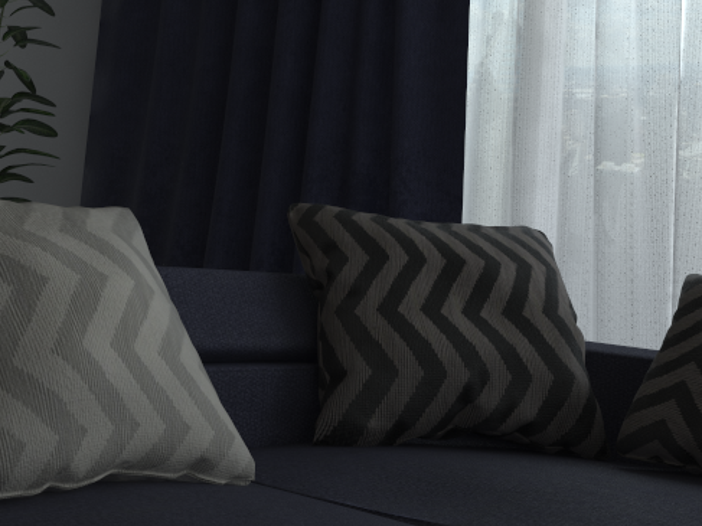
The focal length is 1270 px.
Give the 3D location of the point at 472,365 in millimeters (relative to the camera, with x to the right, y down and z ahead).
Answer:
(217, 179, 2381)

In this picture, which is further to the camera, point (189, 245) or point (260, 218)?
point (189, 245)

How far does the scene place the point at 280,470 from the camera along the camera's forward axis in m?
2.08

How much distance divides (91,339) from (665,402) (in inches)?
42.4

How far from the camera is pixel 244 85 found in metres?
4.01

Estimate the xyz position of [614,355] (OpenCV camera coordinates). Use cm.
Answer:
(51, 17, 258)

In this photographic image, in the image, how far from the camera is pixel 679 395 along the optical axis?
2.30m

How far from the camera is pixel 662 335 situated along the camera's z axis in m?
3.22

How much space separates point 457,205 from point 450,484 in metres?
1.61

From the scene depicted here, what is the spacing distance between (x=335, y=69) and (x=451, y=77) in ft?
1.34

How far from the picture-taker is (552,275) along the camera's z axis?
2590mm

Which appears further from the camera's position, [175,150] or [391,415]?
[175,150]

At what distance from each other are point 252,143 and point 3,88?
2.98 ft

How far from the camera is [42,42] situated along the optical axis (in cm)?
364

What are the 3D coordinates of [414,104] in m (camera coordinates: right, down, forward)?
(0.18, -0.45, 3.62)

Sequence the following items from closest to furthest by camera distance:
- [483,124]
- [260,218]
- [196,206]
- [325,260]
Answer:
[325,260], [483,124], [260,218], [196,206]

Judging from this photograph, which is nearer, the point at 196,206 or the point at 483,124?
the point at 483,124

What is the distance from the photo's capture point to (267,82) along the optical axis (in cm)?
405

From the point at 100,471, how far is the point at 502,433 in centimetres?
94

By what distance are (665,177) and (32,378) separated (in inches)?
78.9

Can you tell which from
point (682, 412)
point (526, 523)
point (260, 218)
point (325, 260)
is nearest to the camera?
point (526, 523)

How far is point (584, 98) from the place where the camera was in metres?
3.38

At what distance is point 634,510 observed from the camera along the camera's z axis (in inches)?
73.2
